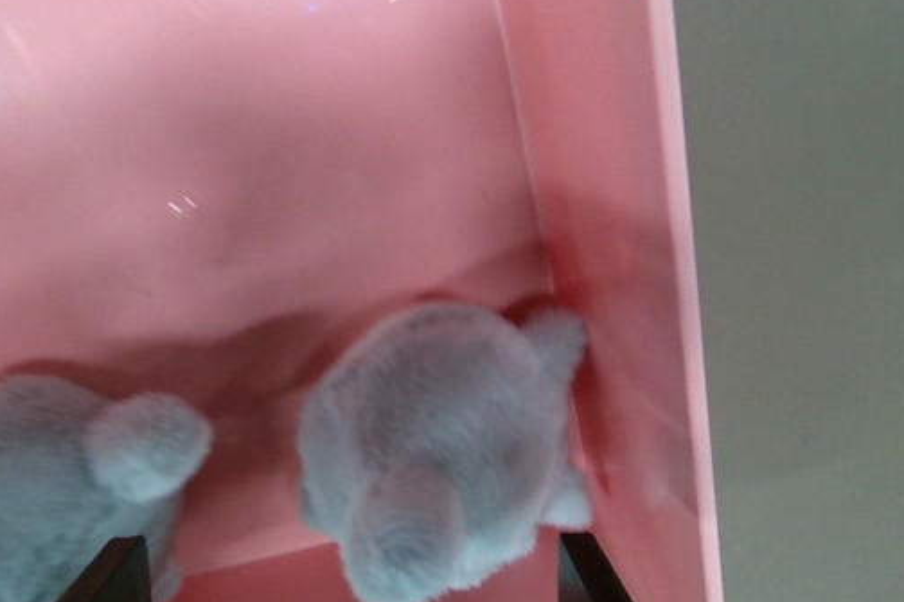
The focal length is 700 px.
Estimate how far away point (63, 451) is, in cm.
20.9
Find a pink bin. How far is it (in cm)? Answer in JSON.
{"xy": [169, 119], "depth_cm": 21.3}
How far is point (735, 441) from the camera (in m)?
0.278
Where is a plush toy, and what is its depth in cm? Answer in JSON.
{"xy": [434, 433], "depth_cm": 19.5}
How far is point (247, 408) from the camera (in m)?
0.262
